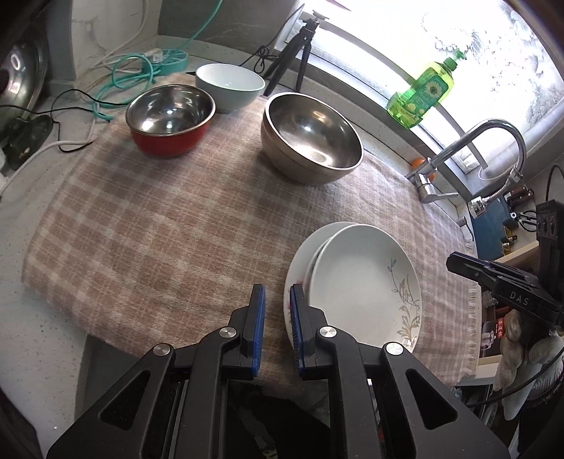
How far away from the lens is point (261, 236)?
24.9 cm

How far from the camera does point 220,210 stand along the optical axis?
0.242m

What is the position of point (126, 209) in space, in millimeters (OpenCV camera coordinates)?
(-171, -28, 199)

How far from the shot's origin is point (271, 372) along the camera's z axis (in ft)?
0.640

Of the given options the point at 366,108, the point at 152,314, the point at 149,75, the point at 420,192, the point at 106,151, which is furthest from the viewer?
the point at 366,108

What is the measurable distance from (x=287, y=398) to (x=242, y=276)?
0.487 ft

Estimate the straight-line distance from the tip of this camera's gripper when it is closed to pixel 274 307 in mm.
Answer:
102

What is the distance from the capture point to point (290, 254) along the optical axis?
0.832ft

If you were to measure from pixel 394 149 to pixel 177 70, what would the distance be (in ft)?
1.993

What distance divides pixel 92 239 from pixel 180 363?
20.4cm

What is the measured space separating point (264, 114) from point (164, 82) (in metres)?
0.237

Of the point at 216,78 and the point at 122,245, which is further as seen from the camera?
the point at 216,78

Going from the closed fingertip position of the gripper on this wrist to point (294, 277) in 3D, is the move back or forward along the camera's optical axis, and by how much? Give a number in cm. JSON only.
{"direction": "forward", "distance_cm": 8.0}

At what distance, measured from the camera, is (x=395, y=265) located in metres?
0.260

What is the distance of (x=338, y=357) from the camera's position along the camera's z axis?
6.4cm

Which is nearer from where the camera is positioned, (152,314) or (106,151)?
(152,314)

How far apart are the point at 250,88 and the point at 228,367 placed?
367 millimetres

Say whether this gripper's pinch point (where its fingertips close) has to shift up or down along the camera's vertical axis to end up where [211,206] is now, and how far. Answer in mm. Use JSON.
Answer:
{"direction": "up", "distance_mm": 67}

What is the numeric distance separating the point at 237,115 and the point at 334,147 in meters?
0.163

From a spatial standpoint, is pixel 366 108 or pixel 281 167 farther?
pixel 366 108

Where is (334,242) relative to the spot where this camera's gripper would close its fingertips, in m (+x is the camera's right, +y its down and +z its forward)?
(0.058, -0.027, 0.084)

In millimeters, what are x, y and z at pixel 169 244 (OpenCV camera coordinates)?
(-114, 10, 207)

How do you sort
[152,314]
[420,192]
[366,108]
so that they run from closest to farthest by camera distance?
[152,314]
[420,192]
[366,108]

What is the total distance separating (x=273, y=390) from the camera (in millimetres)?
189

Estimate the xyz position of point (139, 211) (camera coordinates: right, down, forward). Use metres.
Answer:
(-0.155, -0.026, 0.205)

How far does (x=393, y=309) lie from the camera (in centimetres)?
24.6

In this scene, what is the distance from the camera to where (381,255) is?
25.8cm
